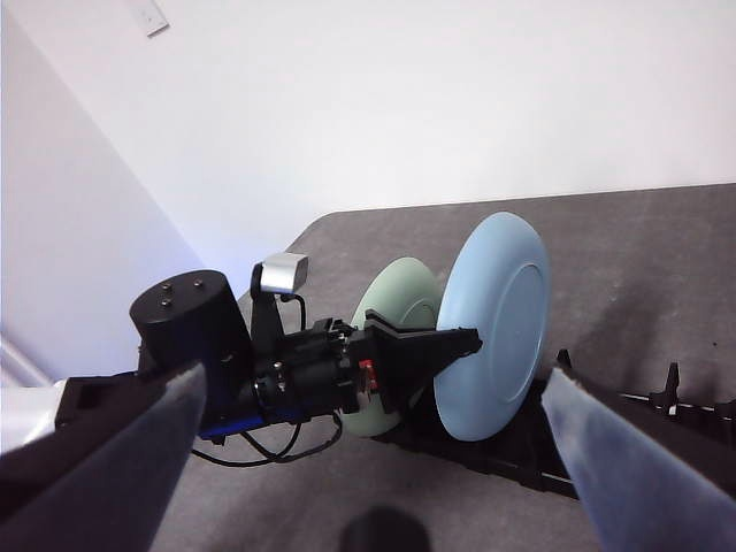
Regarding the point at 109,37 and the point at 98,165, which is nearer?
the point at 109,37

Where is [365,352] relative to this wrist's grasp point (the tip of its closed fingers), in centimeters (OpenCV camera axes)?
(-0.8, 2.9, 23.2)

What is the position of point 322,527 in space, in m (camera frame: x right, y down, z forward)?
(-0.058, 0.270, 0.555)

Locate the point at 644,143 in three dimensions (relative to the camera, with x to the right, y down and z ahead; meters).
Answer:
(0.383, -0.188, 0.746)

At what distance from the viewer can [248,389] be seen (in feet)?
1.194

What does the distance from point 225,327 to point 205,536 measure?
1.287 ft

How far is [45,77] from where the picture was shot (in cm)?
130.8

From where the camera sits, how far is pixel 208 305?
33.5 cm

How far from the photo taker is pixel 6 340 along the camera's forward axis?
4.255 feet

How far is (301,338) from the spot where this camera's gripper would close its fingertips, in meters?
0.255

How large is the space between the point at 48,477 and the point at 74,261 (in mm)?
1528

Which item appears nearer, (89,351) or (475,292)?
(475,292)

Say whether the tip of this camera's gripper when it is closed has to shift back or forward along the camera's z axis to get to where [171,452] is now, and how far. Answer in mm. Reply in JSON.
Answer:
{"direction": "back", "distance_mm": 24}

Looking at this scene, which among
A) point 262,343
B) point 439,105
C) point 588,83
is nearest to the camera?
point 262,343

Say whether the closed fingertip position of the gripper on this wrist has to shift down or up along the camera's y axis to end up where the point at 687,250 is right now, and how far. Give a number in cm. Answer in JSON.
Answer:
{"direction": "up", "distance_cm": 5.6}

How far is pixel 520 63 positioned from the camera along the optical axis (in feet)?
2.490

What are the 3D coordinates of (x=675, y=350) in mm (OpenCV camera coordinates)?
(314, 80, 548)

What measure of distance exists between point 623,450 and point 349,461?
0.550 m

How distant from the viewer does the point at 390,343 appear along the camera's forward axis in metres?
0.371

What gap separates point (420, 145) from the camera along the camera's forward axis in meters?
0.945

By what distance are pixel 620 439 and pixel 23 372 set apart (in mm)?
1556

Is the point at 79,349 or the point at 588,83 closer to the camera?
the point at 588,83

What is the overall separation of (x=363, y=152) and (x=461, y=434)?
2.327 feet

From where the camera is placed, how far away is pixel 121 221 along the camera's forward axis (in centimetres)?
148.1

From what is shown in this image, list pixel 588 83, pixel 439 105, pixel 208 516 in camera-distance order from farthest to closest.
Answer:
1. pixel 439 105
2. pixel 588 83
3. pixel 208 516

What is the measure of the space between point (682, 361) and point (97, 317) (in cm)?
143.4

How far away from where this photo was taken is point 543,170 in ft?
2.812
